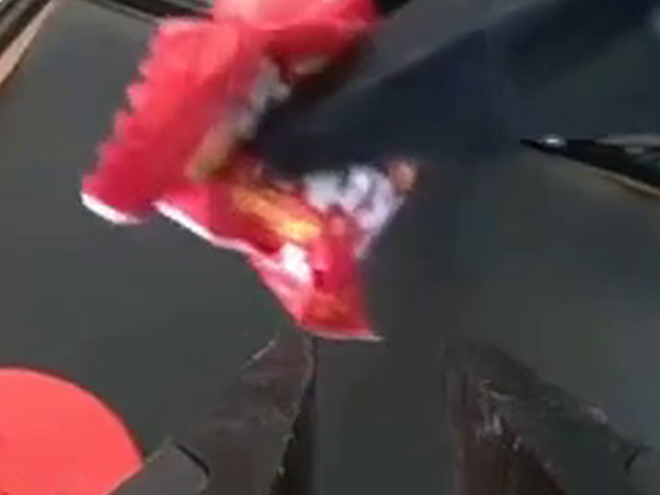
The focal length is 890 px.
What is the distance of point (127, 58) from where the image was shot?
0.671m

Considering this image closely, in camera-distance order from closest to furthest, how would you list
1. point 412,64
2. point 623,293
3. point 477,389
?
point 477,389
point 412,64
point 623,293

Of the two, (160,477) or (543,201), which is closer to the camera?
(160,477)

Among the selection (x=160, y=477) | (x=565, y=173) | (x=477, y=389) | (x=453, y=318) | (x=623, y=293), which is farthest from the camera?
(x=565, y=173)

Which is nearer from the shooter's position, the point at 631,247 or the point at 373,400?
the point at 373,400

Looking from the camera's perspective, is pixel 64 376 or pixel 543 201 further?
pixel 543 201

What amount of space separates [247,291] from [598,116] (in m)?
0.425

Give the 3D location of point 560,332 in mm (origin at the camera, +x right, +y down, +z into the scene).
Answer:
(153, 56, 596)

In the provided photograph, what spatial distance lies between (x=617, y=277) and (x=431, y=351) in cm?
17.1

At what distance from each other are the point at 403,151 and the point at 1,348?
1.334ft

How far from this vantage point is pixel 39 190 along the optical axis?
1.868 ft

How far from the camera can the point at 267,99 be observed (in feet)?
0.433

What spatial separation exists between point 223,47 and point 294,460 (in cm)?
6.4

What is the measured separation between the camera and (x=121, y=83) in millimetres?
651

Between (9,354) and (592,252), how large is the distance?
408 millimetres

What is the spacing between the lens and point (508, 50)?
0.419 ft

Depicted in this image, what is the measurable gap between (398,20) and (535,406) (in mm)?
67

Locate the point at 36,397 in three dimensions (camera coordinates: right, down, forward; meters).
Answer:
(-0.148, 0.076, 0.445)

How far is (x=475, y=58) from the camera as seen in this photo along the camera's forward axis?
0.420 ft

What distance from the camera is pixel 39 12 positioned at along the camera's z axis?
679 millimetres

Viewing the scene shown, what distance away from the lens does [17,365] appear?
0.486 meters

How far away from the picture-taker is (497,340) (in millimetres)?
579

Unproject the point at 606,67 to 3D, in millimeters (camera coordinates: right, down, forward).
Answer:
(43, -28, 139)
